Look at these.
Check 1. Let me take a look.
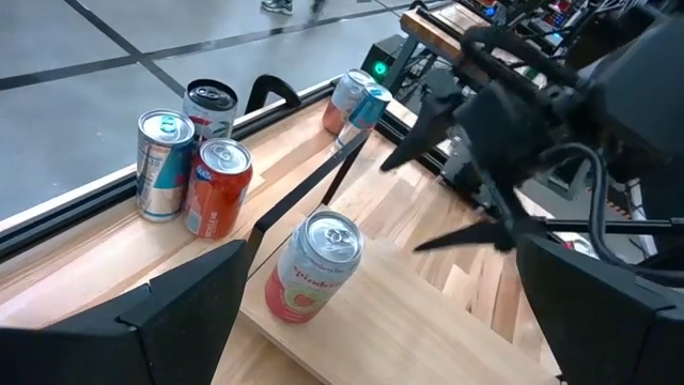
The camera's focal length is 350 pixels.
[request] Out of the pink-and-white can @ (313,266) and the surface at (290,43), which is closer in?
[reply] The pink-and-white can @ (313,266)
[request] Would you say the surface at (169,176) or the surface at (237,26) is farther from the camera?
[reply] The surface at (237,26)
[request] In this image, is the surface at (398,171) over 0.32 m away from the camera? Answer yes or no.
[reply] Yes
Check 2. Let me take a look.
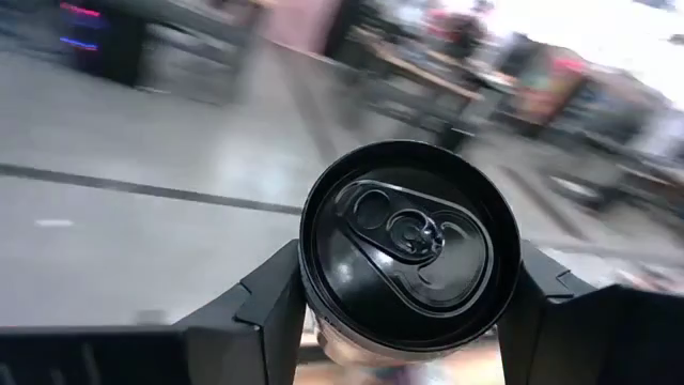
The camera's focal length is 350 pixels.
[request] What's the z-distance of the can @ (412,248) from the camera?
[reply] 0.08 m
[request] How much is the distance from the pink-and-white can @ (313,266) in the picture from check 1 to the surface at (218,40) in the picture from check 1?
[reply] 2.69 m
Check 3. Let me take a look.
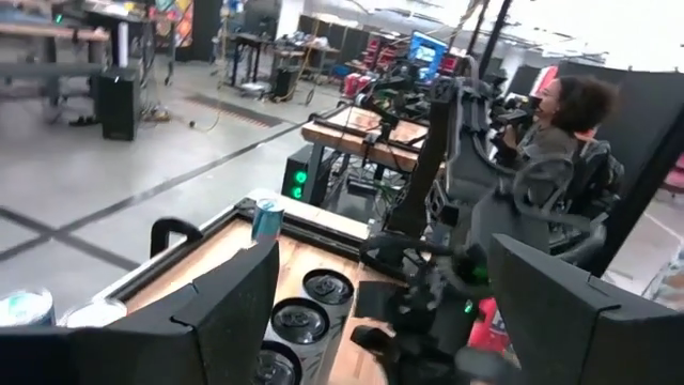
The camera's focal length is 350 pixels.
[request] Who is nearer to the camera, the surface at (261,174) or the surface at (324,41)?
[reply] The surface at (261,174)
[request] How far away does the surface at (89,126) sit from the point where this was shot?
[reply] 3.43 m
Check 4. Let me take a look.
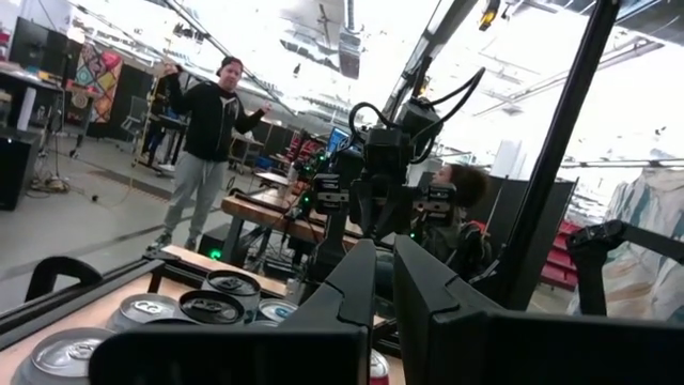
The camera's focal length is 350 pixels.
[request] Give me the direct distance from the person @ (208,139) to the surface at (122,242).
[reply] 1.27 m
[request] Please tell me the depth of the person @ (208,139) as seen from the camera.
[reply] 2.78 m
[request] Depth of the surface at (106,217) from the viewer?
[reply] 3.46 m
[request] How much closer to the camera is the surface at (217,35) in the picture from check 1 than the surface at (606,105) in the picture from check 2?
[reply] 1.84 m
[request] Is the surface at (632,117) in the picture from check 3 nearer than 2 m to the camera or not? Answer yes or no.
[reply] No
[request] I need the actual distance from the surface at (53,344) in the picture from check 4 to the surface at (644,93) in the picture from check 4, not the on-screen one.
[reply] 4.54 m
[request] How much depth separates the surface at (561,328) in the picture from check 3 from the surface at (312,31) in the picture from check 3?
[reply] 5.36 m
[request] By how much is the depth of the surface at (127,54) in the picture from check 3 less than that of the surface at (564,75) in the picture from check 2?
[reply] 0.58 m
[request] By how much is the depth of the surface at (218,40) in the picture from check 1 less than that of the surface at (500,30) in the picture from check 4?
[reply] 1.03 m
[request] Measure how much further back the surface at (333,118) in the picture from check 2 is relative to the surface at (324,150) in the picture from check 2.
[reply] 0.73 m
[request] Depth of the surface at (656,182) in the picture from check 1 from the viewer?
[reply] 3.07 m
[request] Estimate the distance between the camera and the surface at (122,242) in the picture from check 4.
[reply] 3.05 m
